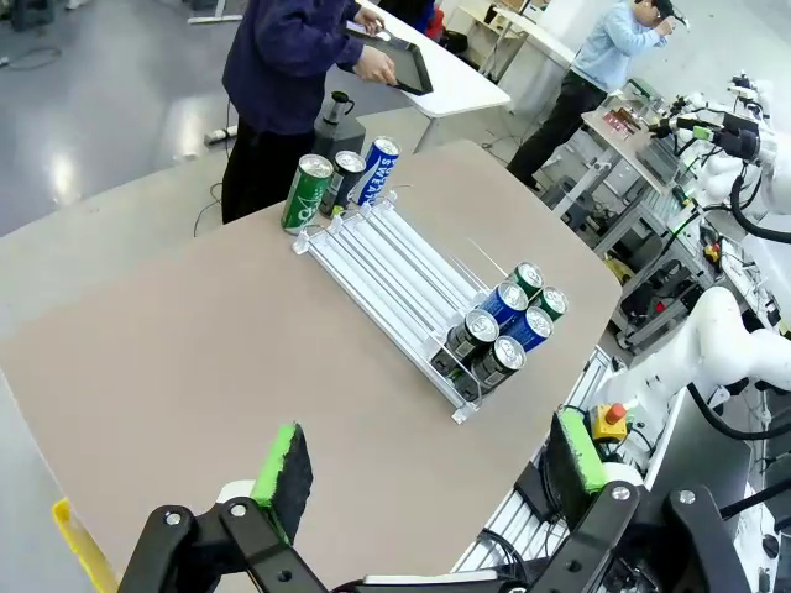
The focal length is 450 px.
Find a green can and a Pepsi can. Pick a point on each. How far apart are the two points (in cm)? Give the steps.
Green can: at (314, 172), depth ≈ 62.6 cm
Pepsi can: at (532, 328), depth ≈ 60.9 cm
Difference across the image ≈ 38.3 cm
Depth difference = 62.6 - 60.9 = 1.7 cm
Distance = √(difference across the image² + depth difference²) = √(38.3² + 1.7²) = 38.3 cm
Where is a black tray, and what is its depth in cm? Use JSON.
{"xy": [422, 85], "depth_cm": 120.8}
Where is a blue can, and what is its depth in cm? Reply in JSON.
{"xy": [383, 153], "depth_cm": 74.0}
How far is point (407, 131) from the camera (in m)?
2.903
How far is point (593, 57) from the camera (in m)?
2.032
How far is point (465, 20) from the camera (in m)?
4.190
